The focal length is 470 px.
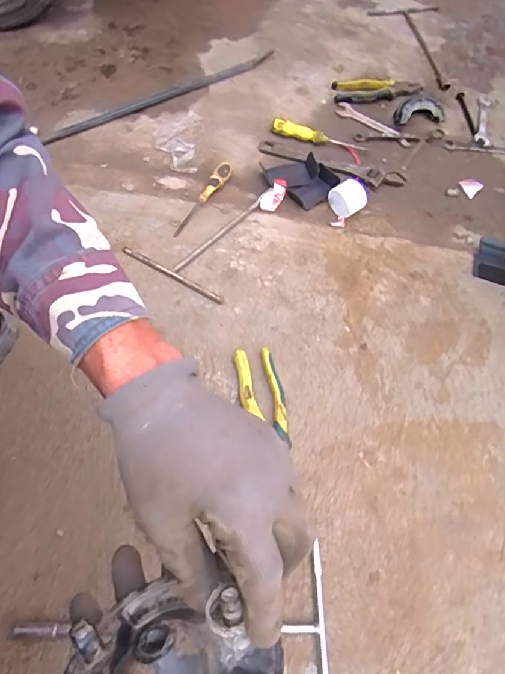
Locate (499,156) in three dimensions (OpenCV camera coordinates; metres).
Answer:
(0.493, -0.361, 0.919)

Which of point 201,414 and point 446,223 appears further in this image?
point 446,223

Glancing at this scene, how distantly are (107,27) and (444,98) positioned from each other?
2.503 feet

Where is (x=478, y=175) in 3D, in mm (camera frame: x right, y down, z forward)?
(437, -313, 893)

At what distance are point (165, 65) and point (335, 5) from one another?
0.447m

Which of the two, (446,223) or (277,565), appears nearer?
(277,565)

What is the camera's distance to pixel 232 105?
97.6cm

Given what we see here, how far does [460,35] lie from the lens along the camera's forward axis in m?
1.050

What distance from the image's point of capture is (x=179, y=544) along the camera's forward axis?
0.878 feet

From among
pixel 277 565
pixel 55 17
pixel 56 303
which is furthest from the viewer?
pixel 55 17

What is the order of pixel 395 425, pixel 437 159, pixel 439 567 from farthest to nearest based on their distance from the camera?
pixel 437 159 → pixel 395 425 → pixel 439 567

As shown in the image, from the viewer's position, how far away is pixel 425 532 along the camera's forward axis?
0.524 meters

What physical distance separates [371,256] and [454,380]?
251 millimetres

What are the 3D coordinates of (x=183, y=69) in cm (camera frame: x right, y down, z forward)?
(-14.9, -58.1, 99.7)

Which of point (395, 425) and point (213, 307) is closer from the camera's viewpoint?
point (395, 425)

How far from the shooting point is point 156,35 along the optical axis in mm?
1043

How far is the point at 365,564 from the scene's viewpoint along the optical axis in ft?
1.662

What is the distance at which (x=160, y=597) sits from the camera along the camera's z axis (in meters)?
0.318

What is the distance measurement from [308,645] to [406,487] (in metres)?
0.195

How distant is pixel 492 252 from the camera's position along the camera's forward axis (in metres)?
0.812

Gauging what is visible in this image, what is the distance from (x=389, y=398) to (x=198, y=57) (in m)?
0.852

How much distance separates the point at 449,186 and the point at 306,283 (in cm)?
39.5

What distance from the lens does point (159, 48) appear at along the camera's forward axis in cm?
102.0
